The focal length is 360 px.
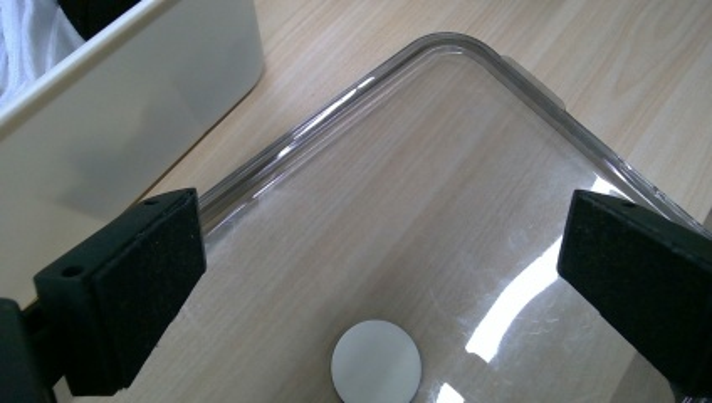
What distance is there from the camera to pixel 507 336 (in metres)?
0.148

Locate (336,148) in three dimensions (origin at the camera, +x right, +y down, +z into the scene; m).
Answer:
(-0.008, -0.025, 0.174)

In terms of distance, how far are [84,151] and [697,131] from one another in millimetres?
272

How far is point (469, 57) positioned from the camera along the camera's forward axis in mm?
193

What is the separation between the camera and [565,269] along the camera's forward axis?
90 mm

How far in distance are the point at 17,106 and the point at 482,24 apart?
0.678 ft

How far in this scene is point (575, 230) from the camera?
0.086 metres

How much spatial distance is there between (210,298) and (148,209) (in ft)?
0.285

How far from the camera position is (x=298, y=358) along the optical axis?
0.144 metres

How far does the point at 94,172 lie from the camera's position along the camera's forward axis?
13.0cm

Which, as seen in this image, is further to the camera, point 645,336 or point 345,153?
point 345,153

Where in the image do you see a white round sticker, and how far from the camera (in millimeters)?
[378, 363], 139 millimeters

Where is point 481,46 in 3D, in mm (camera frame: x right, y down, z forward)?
(69, -84, 196)

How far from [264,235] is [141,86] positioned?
0.242 ft

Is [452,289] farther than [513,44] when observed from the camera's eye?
No

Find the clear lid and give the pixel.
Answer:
[395, 168]

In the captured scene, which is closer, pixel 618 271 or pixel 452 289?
pixel 618 271

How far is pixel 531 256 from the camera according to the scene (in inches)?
6.25

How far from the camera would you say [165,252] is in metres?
0.072
